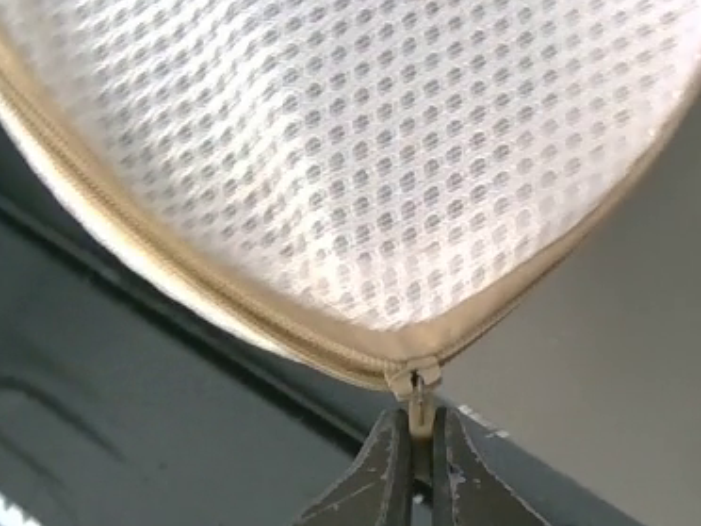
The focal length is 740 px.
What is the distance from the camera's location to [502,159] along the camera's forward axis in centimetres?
13.7

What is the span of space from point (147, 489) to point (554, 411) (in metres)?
0.182

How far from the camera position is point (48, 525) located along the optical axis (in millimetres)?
351

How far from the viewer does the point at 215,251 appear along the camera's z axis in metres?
0.141

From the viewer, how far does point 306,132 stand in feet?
0.463

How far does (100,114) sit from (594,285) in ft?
0.590

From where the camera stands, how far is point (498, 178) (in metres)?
0.136

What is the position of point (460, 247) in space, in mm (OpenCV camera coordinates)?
(20, -3, 135)

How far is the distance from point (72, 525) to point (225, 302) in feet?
0.851

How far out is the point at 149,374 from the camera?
0.329 metres

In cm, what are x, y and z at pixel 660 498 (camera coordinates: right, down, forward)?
(11.5, 8.7, 25.7)

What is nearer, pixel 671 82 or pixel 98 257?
pixel 671 82

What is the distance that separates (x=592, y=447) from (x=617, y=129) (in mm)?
167

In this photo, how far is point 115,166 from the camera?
0.146 m

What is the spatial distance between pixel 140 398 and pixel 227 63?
0.219 metres

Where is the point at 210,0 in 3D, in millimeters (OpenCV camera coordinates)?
(-26, -50, 149)

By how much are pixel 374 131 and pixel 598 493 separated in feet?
0.624

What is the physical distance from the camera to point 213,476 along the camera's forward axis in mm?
319

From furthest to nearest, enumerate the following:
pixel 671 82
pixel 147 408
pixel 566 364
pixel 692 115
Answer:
pixel 147 408 → pixel 566 364 → pixel 692 115 → pixel 671 82

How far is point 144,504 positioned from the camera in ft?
1.086

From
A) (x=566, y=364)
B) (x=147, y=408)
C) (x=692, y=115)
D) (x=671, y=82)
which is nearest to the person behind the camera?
(x=671, y=82)

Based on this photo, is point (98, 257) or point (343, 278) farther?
point (98, 257)

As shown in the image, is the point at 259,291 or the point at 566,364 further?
the point at 566,364
